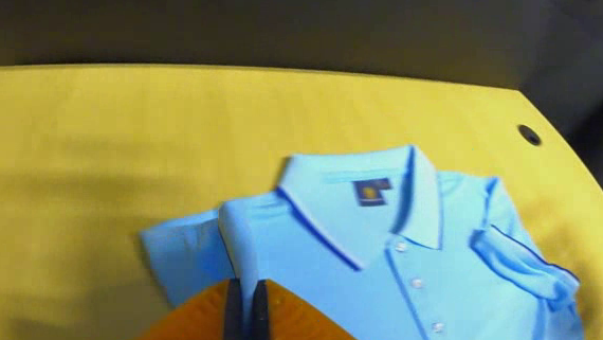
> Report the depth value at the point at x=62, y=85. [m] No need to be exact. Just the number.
0.29
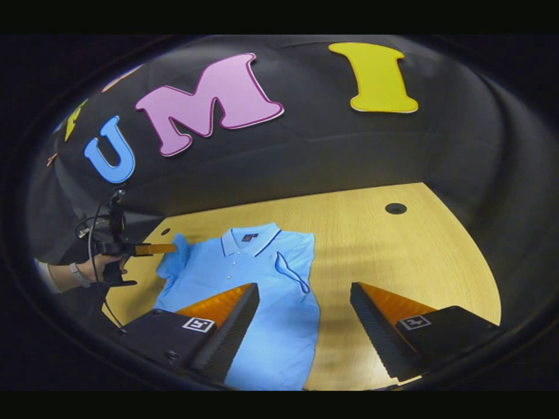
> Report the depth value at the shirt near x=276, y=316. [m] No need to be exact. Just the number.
0.26
